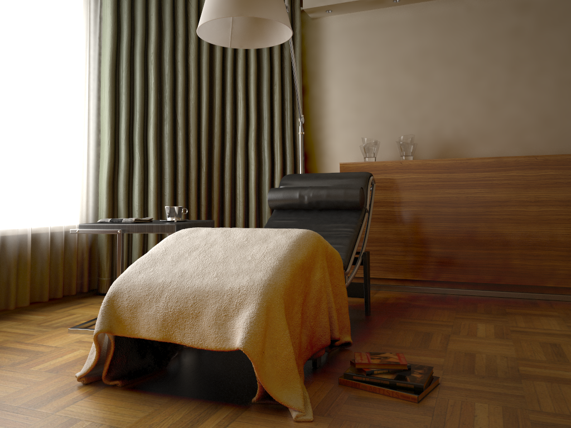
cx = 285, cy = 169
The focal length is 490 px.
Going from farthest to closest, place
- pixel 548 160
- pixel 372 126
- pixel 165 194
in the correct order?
1. pixel 372 126
2. pixel 165 194
3. pixel 548 160

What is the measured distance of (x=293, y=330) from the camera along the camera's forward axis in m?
1.62

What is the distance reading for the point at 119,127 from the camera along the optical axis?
11.2 ft

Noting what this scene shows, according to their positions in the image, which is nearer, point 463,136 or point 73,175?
point 73,175

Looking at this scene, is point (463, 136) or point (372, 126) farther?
point (372, 126)

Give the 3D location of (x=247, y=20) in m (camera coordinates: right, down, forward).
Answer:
(-0.19, -0.76, 2.52)

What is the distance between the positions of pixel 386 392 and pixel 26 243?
2210mm

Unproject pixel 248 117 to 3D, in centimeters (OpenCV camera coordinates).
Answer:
(-28, -40, 382)

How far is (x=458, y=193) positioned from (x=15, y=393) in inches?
105

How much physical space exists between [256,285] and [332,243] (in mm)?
1107

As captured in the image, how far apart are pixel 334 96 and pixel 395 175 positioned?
3.26 ft

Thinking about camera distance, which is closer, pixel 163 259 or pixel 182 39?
pixel 163 259

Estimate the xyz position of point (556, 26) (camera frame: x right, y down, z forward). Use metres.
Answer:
(1.92, -1.02, 3.49)

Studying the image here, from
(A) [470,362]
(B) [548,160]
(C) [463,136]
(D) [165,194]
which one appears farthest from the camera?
(C) [463,136]

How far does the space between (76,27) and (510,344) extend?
3.10m

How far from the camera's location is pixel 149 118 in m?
3.45

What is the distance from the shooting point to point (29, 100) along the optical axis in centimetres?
287

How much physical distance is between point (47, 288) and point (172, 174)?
3.50 ft

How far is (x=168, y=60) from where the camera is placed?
352cm

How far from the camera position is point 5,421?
1.40 meters

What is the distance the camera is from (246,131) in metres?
3.85

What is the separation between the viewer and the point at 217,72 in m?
3.70

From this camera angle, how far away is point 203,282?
5.19 feet
